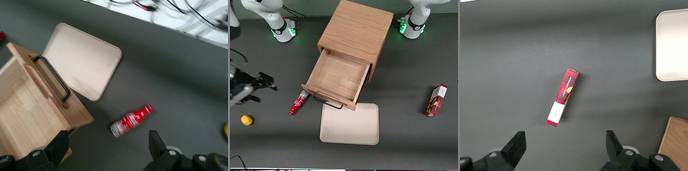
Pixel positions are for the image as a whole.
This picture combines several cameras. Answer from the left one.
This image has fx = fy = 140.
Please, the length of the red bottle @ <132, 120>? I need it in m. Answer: 0.190m.
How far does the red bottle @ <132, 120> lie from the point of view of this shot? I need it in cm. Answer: 54.1cm.
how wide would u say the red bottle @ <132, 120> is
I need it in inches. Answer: 2.2in.
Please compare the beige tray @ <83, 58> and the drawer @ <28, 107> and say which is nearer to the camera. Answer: The drawer.
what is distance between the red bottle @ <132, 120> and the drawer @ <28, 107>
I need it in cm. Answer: 35.8cm.
